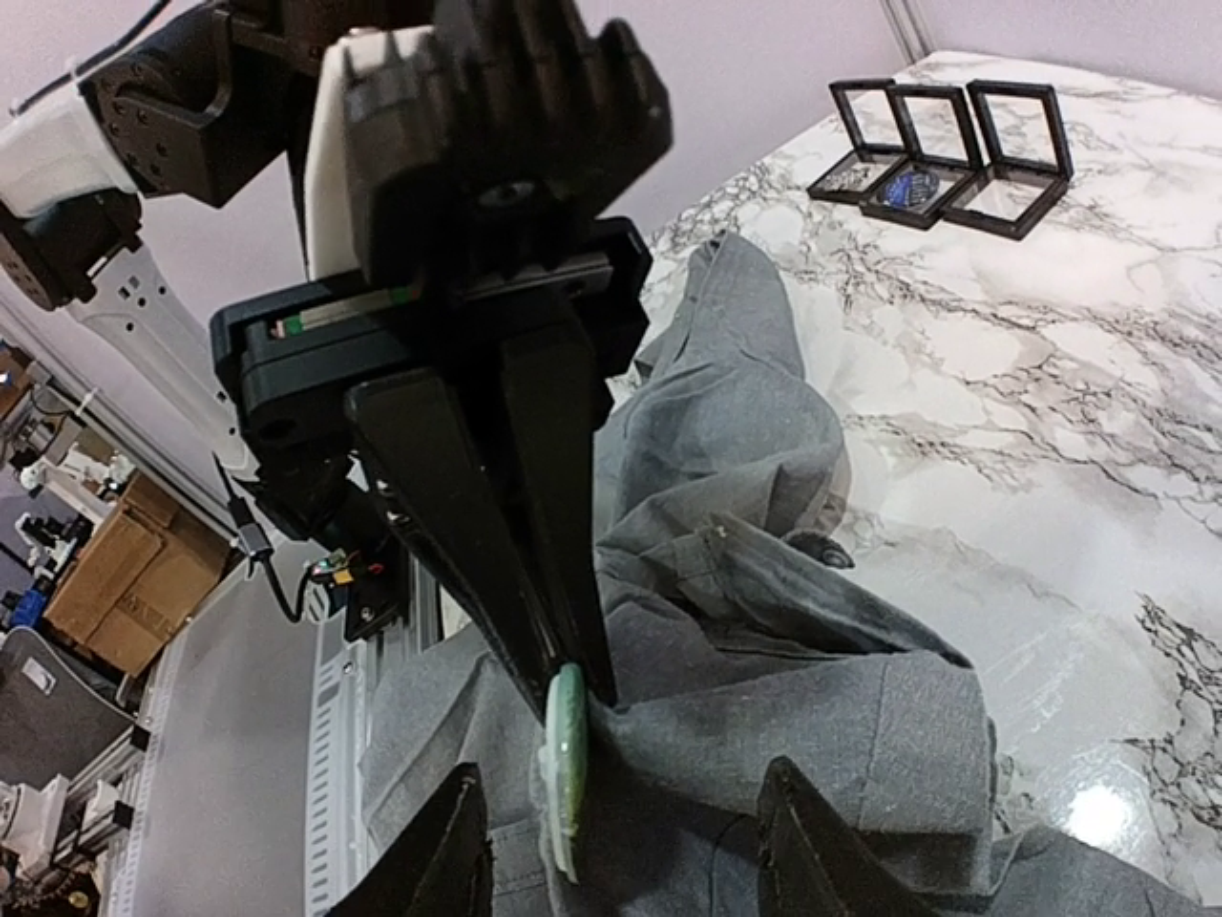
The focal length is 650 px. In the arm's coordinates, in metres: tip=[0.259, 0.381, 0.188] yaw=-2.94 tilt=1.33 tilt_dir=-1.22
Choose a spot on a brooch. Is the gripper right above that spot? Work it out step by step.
Brooch: pixel (564, 765)
Going straight down, the gripper lands at: (867, 893)
Offset right in the image ≈ -0.014 m
Offset up in the image ≈ 0.009 m
Image right, in the arm's axes = (cos(yaw), sin(yaw)) = (cos(-2.94), sin(-2.94)) = (-0.980, -0.200)
Image up, in the arm's axes = (-sin(yaw), cos(yaw)) = (0.200, -0.980)
Move = offset right × image right + offset up × image up = -0.014 × (-0.980, -0.200) + 0.009 × (0.200, -0.980) = (0.016, -0.006) m
Target = tip + move = (0.259, 0.381) + (0.016, -0.006) = (0.275, 0.375) m
Distance to move = √(0.016² + (-0.006)²) = 0.017 m
Lined up (within 0.02 m)? 0.017 < 0.02, so yes
